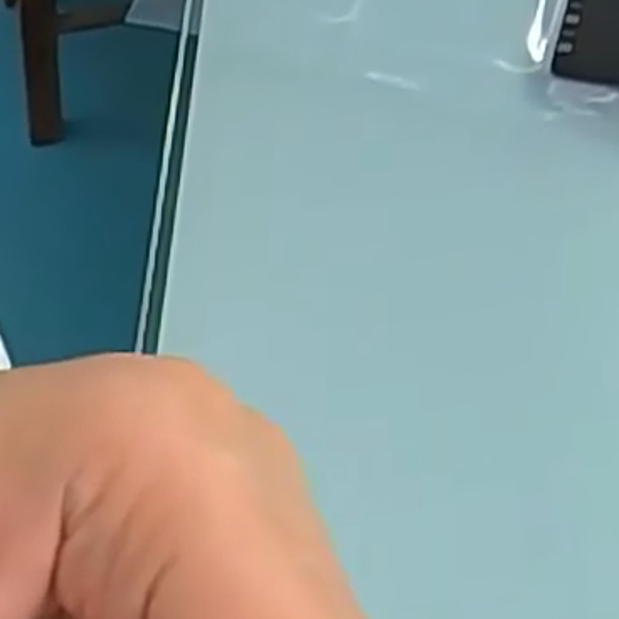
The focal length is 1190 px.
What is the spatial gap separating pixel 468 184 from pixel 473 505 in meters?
0.11

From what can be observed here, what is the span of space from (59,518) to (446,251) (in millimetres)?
220

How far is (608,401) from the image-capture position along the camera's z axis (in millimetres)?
350

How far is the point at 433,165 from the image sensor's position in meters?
0.32

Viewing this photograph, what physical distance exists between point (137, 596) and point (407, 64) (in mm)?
213

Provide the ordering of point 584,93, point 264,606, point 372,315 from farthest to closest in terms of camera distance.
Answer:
1. point 372,315
2. point 584,93
3. point 264,606

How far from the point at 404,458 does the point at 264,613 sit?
0.25m

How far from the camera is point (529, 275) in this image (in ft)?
1.09

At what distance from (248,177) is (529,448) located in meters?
0.12

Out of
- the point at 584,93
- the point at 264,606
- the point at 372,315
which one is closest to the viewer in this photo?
the point at 264,606

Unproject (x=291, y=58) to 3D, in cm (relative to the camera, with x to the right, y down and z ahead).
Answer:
(-0.5, -6.6, 30.9)

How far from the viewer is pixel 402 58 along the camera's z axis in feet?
1.01

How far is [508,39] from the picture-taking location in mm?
310

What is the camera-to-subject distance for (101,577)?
0.402 feet

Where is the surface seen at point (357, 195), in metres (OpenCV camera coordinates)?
(0.013, -0.031, 0.324)

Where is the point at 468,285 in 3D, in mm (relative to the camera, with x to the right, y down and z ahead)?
(45, -7, 338)

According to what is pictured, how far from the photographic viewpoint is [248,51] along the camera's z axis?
30.9 cm

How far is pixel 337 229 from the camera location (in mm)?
330

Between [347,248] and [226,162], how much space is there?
42 millimetres

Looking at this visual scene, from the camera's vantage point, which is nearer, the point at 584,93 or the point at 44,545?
the point at 44,545

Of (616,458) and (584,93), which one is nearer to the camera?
(584,93)

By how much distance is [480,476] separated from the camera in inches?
14.46
